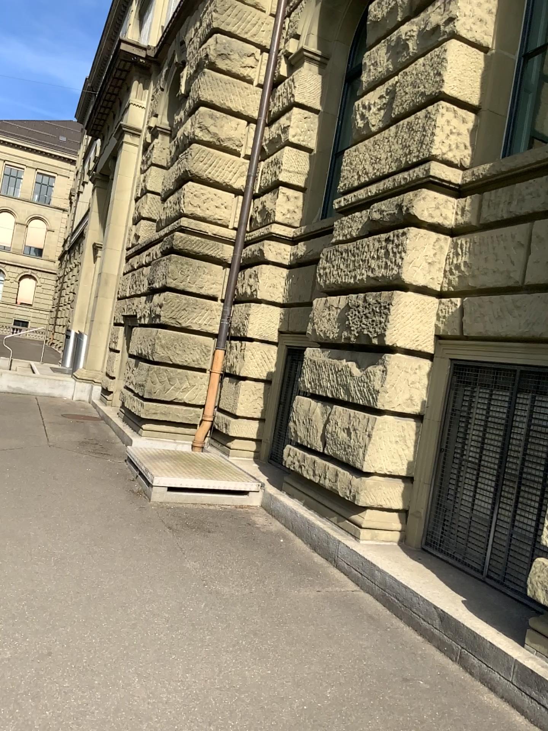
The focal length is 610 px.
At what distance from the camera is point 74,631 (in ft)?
10.2

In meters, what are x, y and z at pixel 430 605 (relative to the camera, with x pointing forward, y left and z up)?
(3.73, -0.97, -1.52)

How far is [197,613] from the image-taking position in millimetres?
3492

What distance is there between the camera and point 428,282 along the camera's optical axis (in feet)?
16.1

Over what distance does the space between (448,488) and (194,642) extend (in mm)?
2526

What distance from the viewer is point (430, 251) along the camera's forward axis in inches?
195

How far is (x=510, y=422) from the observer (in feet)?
14.1

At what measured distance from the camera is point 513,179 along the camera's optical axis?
4398 mm

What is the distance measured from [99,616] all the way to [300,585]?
1394mm

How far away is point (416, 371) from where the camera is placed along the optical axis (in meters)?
4.91

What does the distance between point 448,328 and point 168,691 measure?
323 cm

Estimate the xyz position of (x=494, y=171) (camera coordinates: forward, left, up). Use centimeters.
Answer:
(450, -164, 138)

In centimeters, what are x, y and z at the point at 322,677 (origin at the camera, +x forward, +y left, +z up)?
(307, -25, -161)

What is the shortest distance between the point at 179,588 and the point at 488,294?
2.93 metres

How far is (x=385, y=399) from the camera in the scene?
16.1 ft

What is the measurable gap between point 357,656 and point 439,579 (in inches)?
45.7

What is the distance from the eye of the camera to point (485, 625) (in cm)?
357
